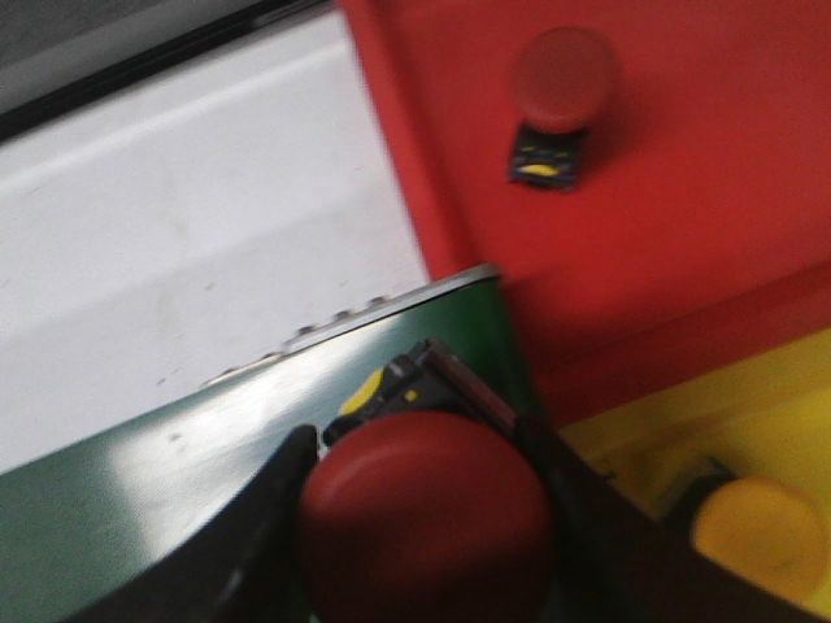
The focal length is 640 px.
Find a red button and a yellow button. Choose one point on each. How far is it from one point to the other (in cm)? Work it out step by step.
Red button: pixel (564, 77), depth: about 22.3 cm
Yellow button: pixel (757, 526), depth: about 19.0 cm
Offset in the image plane: about 15.2 cm
Depth offset = 22.3 - 19.0 = 3.3 cm
Total distance = sqrt(offset in the image plane^2 + depth offset^2) = sqrt(15.2^2 + 3.3^2) = 15.6 cm
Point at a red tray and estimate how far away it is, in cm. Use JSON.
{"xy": [682, 262], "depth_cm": 27.8}
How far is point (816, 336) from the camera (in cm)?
24.0
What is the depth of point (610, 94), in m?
0.222
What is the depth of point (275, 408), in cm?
22.2
